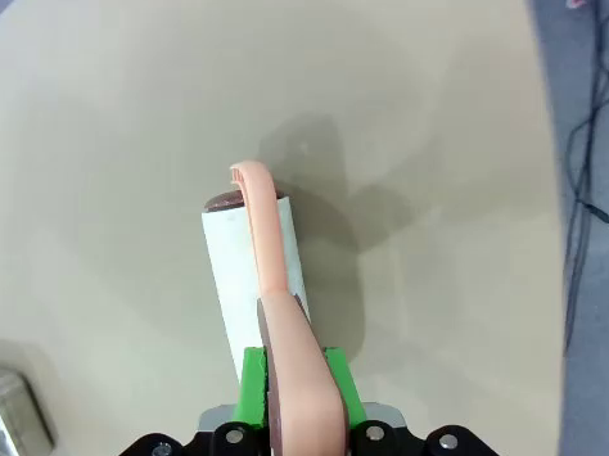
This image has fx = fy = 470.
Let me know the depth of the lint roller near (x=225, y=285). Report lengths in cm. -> 22 centimetres
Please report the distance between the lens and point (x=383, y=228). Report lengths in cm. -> 23 centimetres
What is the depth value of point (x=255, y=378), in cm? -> 13 centimetres
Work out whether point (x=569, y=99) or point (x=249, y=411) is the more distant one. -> Point (x=569, y=99)
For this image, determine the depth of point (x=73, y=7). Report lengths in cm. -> 30 centimetres
